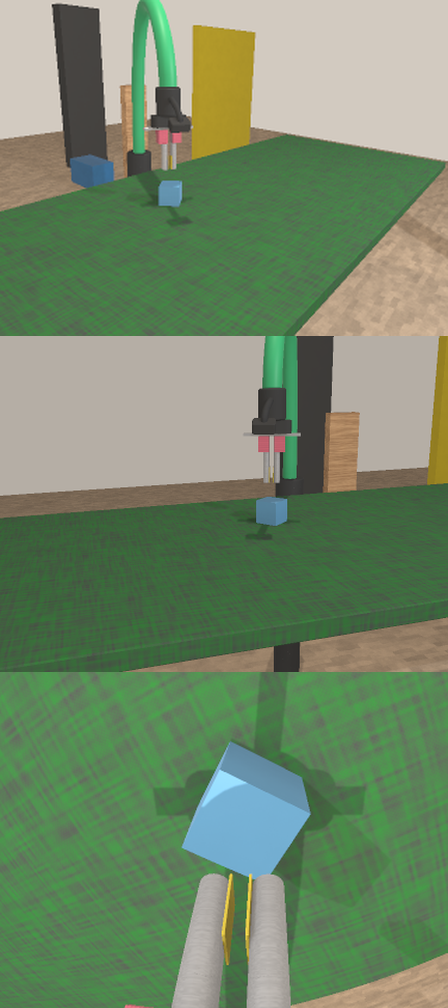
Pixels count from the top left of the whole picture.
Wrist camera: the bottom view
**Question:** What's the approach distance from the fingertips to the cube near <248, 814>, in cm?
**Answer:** 4.0 cm.

